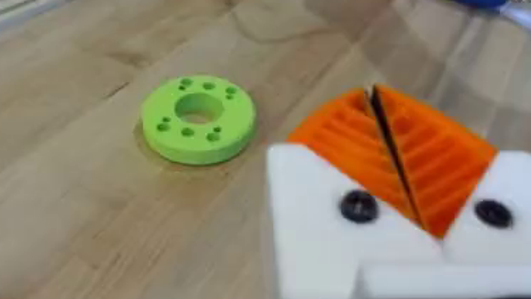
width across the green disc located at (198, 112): 8.4 cm
